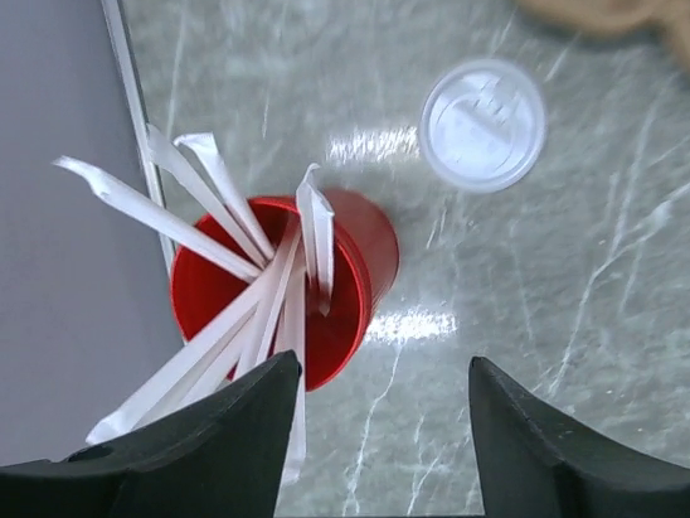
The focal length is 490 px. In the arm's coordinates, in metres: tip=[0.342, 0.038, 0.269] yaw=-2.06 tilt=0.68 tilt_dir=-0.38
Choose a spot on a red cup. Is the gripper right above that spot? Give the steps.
Red cup: at (361, 282)
Where the gripper would land: (425, 261)
Gap right in the picture ≈ -0.026 m
Gap up in the picture ≈ 0.006 m, after correcting for the viewing angle (in raw pixels, the point is below the landing spot)
Picture right, in the arm's axes = (cos(yaw), sin(yaw)) = (cos(-2.06), sin(-2.06)) = (-0.470, -0.883)
Picture up, in the arm's axes = (-sin(yaw), cos(yaw)) = (0.883, -0.470)
Move = gap right × picture right + gap up × picture up = -0.026 × (-0.470, -0.883) + 0.006 × (0.883, -0.470) = (0.018, 0.020) m
New position = tip + move = (0.342, 0.038) + (0.018, 0.020) = (0.360, 0.058) m
Distance to move = √(0.018² + 0.020²) = 0.027 m
Lined up (within 0.02 m)? 0.027 ≥ 0.02, so no
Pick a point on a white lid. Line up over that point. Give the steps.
White lid: at (482, 124)
Where the gripper would land: (425, 261)
Gap right in the picture ≈ 0.041 m
Gap up in the picture ≈ 0.103 m
Picture right, in the arm's axes = (cos(yaw), sin(yaw)) = (cos(-2.06), sin(-2.06)) = (-0.470, -0.883)
Picture up, in the arm's axes = (-sin(yaw), cos(yaw)) = (0.883, -0.470)
Move = gap right × picture right + gap up × picture up = 0.041 × (-0.470, -0.883) + 0.103 × (0.883, -0.470) = (0.072, -0.085) m
New position = tip + move = (0.342, 0.038) + (0.072, -0.085) = (0.414, -0.047) m
Distance to move = √(0.072² + (-0.085)²) = 0.111 m
Lined up before moving (within 0.02 m)? 0.111 ≥ 0.02, so no
